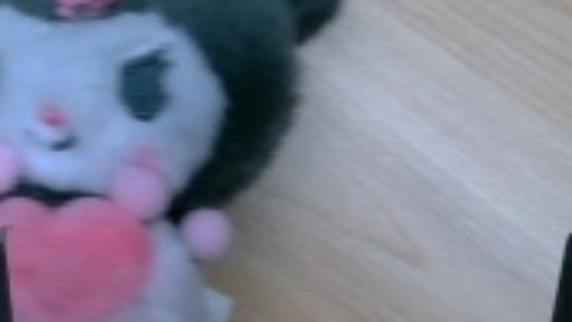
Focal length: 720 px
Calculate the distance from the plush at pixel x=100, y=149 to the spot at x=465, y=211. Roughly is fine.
98 mm
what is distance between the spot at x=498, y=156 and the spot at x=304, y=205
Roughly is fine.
52 mm
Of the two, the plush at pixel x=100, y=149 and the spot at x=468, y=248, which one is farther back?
the spot at x=468, y=248
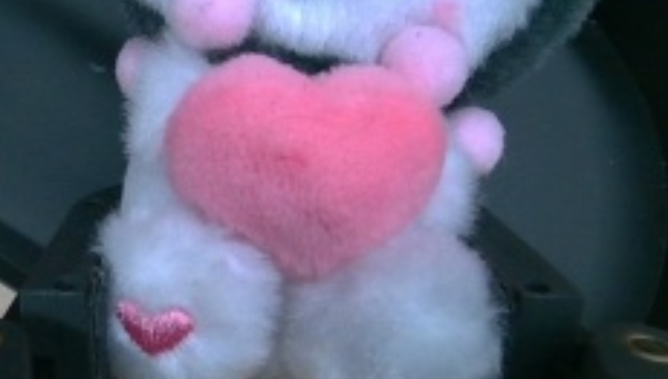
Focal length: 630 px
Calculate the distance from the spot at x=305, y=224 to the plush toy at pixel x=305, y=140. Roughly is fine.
8 mm
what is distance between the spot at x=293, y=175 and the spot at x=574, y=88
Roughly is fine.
154 mm
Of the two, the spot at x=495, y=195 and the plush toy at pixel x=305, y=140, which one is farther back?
the spot at x=495, y=195
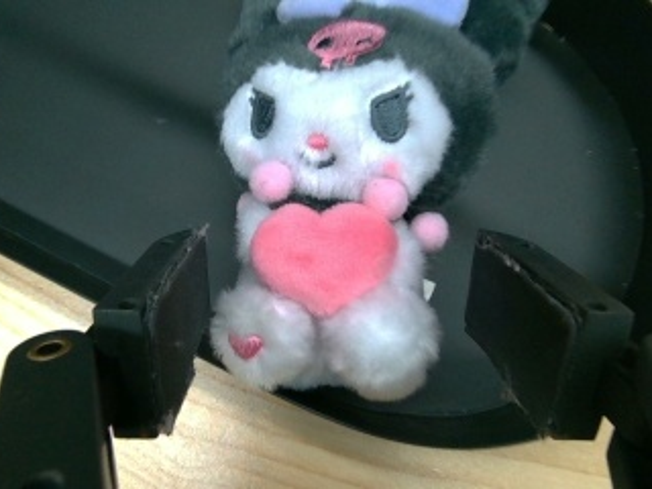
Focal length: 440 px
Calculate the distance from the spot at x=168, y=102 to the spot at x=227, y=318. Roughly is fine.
97 mm
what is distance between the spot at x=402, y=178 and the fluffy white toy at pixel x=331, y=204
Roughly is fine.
17 mm
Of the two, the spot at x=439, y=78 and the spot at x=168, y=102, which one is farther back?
the spot at x=168, y=102
